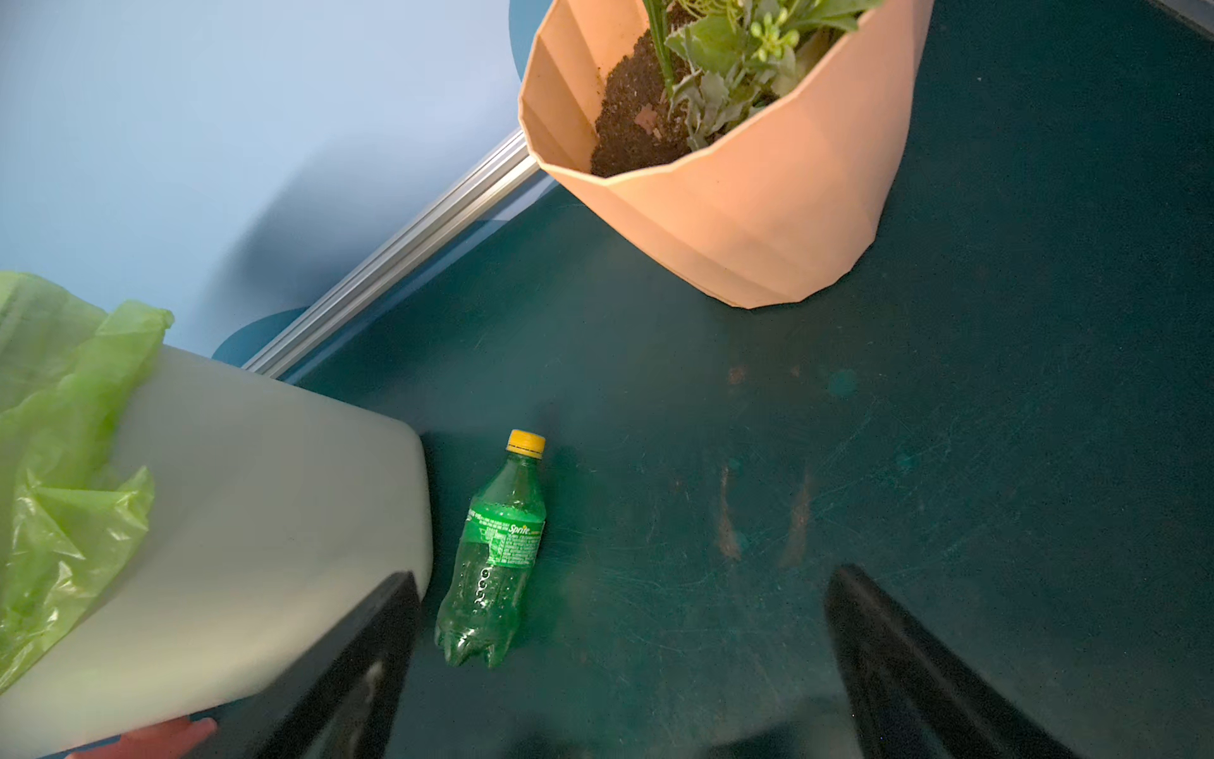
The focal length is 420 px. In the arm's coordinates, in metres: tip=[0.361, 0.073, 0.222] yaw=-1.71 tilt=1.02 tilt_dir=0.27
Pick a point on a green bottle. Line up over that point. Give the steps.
Green bottle: pixel (494, 558)
Spot straight below the gripper: (791, 568)
Gap right in the picture ≈ -0.198 m
Gap up in the picture ≈ 0.007 m
Picture right, in the arm's axes = (cos(yaw), sin(yaw)) = (cos(-1.71), sin(-1.71)) = (-0.139, -0.990)
Picture up, in the arm's axes = (-sin(yaw), cos(yaw)) = (0.990, -0.139)
Move = gap right × picture right + gap up × picture up = -0.198 × (-0.139, -0.990) + 0.007 × (0.990, -0.139) = (0.034, 0.195) m
New position = tip + move = (0.361, 0.073) + (0.034, 0.195) = (0.395, 0.268) m
Distance to move = √(0.034² + 0.195²) = 0.198 m
Lined up before moving (within 0.02 m)? 0.198 ≥ 0.02, so no
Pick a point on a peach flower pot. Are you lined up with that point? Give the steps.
Peach flower pot: pixel (757, 216)
Spot straight below the gripper: (791, 568)
Gap right in the picture ≈ 0.035 m (measured parallel to the ground, though from here the point appears left of the landing spot)
Gap up in the picture ≈ 0.138 m
Picture right, in the arm's axes = (cos(yaw), sin(yaw)) = (cos(-1.71), sin(-1.71)) = (-0.139, -0.990)
Picture up, in the arm's axes = (-sin(yaw), cos(yaw)) = (0.990, -0.139)
Move = gap right × picture right + gap up × picture up = 0.035 × (-0.139, -0.990) + 0.138 × (0.990, -0.139) = (0.132, -0.054) m
New position = tip + move = (0.361, 0.073) + (0.132, -0.054) = (0.493, 0.019) m
Distance to move = √(0.132² + (-0.054)²) = 0.143 m
Lined up (within 0.02 m)? 0.143 ≥ 0.02, so no
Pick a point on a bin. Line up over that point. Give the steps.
Bin: pixel (263, 526)
Spot straight below the gripper: (791, 568)
Gap right in the picture ≈ -0.309 m
Gap up in the picture ≈ 0.025 m
Picture right, in the arm's axes = (cos(yaw), sin(yaw)) = (cos(-1.71), sin(-1.71)) = (-0.139, -0.990)
Picture up, in the arm's axes = (-sin(yaw), cos(yaw)) = (0.990, -0.139)
Move = gap right × picture right + gap up × picture up = -0.309 × (-0.139, -0.990) + 0.025 × (0.990, -0.139) = (0.068, 0.302) m
New position = tip + move = (0.361, 0.073) + (0.068, 0.302) = (0.429, 0.375) m
Distance to move = √(0.068² + 0.302²) = 0.310 m
Lined up before moving (within 0.02 m)? 0.310 ≥ 0.02, so no
